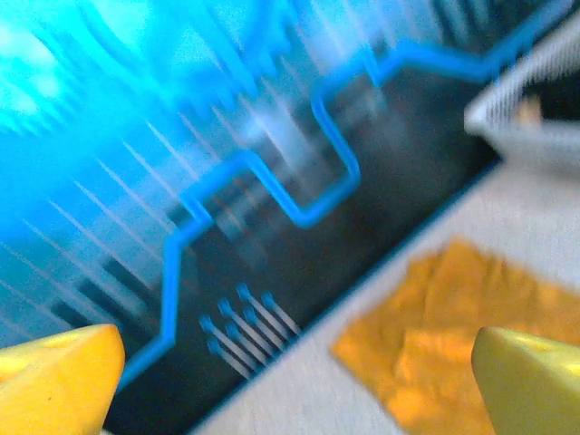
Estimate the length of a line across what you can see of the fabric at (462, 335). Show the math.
Actual span ≈ 24.0 cm
Endpoints: (389, 412), (527, 270)
Span in pixels = √((527 - 389)² + (412 - 270)²) = 198 px
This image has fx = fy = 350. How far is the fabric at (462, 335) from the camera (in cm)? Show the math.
Distance = focal length · actual span / span in pixels = 350 · 24.0 / 198 = 42.4 cm
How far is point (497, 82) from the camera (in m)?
0.58
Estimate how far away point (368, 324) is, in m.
0.50
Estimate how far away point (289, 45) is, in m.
0.46
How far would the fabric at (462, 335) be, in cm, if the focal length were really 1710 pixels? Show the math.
Distance = focal length · actual span / span in pixels = 1710 · 24.0 / 198 = 207.3 cm
